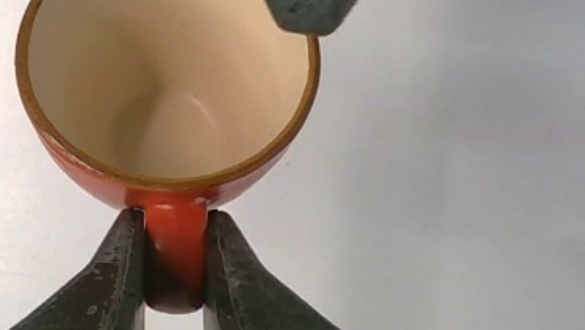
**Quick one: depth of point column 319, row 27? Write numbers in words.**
One hundred fifteen millimetres.

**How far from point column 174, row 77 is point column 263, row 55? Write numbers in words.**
Twenty-two millimetres.

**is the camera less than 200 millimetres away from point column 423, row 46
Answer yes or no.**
No.

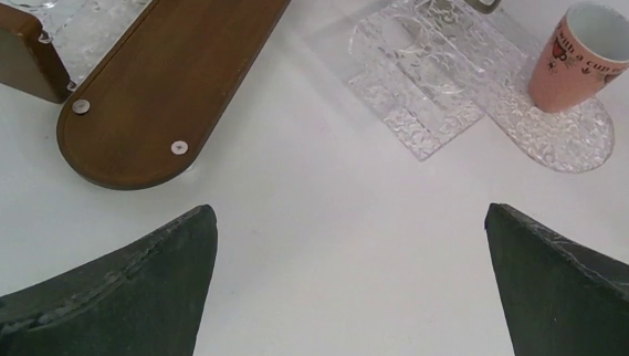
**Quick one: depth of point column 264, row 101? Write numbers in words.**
Four hundred seven millimetres.

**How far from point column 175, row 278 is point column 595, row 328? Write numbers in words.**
Ninety-one millimetres.

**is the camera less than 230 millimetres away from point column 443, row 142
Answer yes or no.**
No.

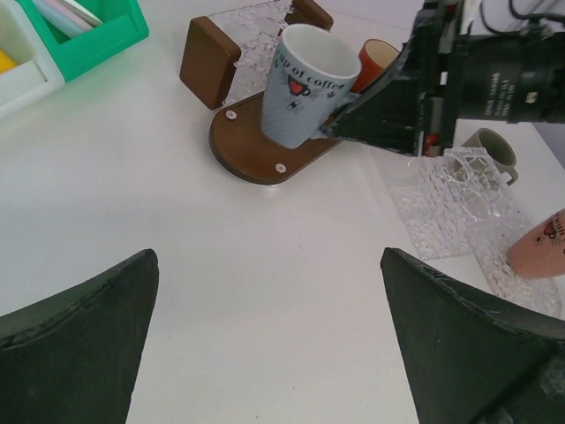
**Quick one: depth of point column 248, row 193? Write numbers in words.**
Three hundred eighty-four millimetres.

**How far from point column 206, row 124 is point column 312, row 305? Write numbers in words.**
Two hundred twenty millimetres.

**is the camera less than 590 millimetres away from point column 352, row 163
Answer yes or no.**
Yes.

